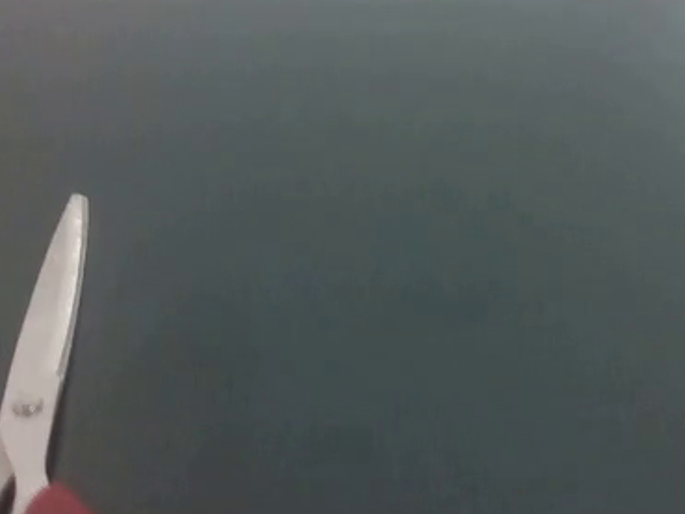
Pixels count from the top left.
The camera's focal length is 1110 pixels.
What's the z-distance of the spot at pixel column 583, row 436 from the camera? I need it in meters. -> The range from the camera to the spot at pixel column 583, row 436 is 0.28 meters.
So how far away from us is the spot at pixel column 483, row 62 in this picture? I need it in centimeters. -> In this image, the depth of the spot at pixel column 483, row 62 is roughly 41 centimeters.
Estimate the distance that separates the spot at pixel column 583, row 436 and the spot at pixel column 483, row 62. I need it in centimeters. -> The estimated distance from the spot at pixel column 483, row 62 to the spot at pixel column 583, row 436 is 18 centimeters.
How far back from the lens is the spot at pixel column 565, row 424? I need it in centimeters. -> Looking through the camera, the spot at pixel column 565, row 424 is about 28 centimeters away.
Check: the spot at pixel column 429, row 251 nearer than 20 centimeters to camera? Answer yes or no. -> no
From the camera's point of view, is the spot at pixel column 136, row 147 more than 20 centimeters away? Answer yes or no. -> yes
